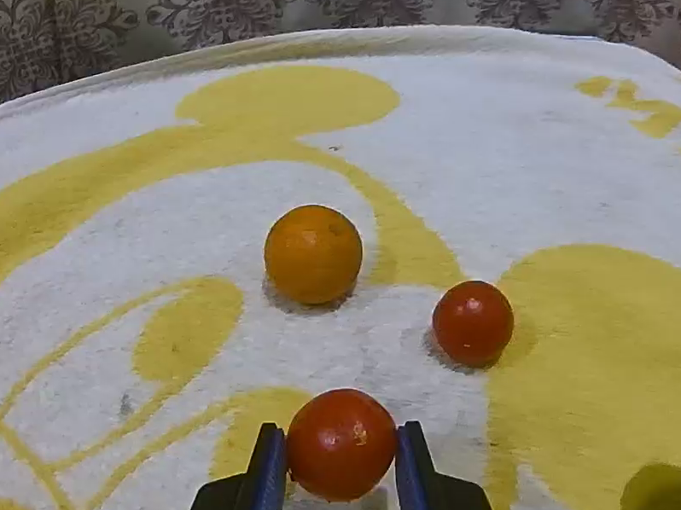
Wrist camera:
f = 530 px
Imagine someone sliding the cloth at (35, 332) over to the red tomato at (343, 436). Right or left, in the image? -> Right.
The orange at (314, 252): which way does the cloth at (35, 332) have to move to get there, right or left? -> Right.
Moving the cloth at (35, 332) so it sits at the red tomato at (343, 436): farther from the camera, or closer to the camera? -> Closer.
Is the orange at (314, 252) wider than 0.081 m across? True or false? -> False.
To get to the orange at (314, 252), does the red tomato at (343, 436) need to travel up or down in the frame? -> Up.
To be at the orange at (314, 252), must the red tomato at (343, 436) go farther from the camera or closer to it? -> Farther.
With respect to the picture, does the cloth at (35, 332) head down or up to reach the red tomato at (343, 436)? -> Down.
